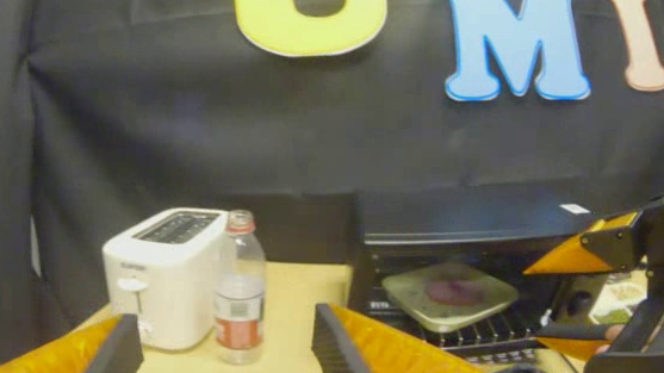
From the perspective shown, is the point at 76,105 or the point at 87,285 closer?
the point at 76,105

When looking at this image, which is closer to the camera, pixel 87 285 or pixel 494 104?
pixel 494 104

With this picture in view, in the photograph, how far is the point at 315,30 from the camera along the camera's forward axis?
70.7 centimetres

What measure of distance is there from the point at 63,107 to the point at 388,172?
76.1cm

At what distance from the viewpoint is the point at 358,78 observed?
739mm

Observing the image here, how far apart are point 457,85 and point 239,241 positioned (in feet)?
1.845

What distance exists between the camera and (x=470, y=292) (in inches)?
20.07

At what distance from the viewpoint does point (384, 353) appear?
0.387ft

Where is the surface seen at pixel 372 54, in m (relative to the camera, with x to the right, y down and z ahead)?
(0.094, -0.295, 0.730)

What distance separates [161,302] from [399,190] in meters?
0.511

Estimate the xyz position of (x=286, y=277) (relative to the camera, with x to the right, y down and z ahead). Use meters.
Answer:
(-0.082, 0.206, 0.743)

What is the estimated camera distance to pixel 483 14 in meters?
0.706

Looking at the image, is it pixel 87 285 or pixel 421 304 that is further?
pixel 87 285

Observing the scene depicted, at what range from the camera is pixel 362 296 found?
0.446m

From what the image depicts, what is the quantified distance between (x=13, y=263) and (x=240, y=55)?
2.434ft

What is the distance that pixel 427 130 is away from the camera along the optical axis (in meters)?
0.751

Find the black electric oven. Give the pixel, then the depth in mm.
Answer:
(475, 234), 426 mm

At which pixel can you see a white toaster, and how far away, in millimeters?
(162,275), 426 millimeters

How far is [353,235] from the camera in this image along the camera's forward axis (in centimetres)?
49.0

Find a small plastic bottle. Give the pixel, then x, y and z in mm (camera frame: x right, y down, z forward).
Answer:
(239, 287), at (-103, 138, 429)
